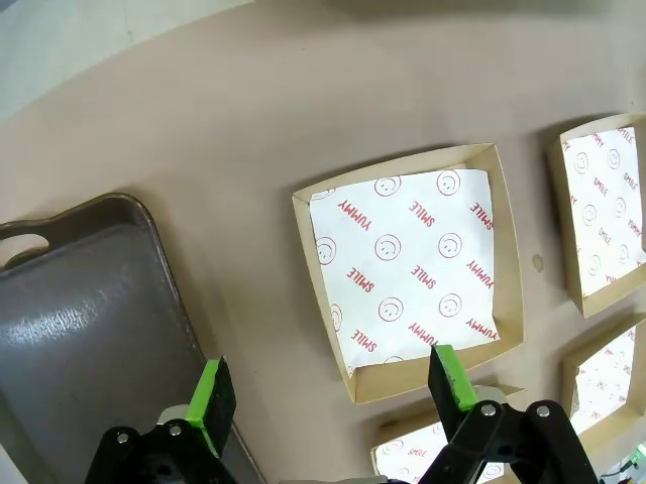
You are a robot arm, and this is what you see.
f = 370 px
Query: Camera distance of pixel (524, 84) (centimetres)? Just the number.
Result: 22.9
Query: Camera distance of pixel (63, 465) (centimetres)? Just the number.
Result: 25.7
Query: Camera distance of pixel (471, 377) (centimetres)? Just the number.
Result: 26.3
Query: Camera distance of pixel (421, 69) (centimetres)? Just the number.
Result: 22.4
